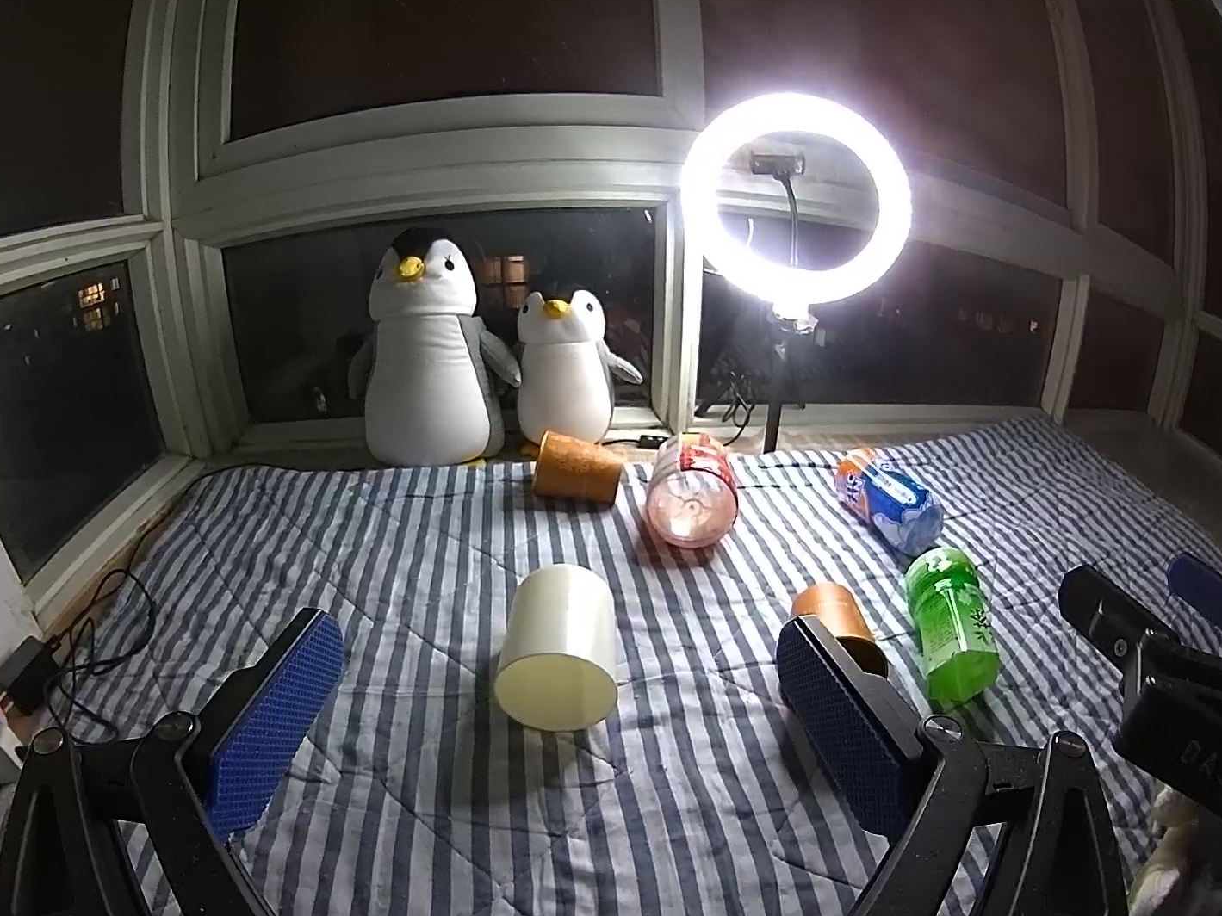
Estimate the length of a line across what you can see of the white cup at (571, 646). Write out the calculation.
Actual size ≈ 6.8 cm
Opposite edges: (501, 650), (615, 645)
Size in the image = sqrt((615 - 501)^2 + (650 - 645)^2) = 114 px
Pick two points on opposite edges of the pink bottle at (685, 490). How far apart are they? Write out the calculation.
Actual size ≈ 7.9 cm
Opposite edges: (648, 490), (735, 490)
Size in the image = 735 - 648 = 87 px
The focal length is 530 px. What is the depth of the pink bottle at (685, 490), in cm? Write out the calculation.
Distance = focal length * actual size / size in the image = 530 * 7.9 / 87 = 48.1 cm
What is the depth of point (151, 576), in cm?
41.8
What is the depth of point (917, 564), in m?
0.359
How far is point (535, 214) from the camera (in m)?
0.652
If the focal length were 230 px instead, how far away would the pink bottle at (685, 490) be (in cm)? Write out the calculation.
Distance = focal length * actual size / size in the image = 230 * 7.9 / 87 = 20.9 cm
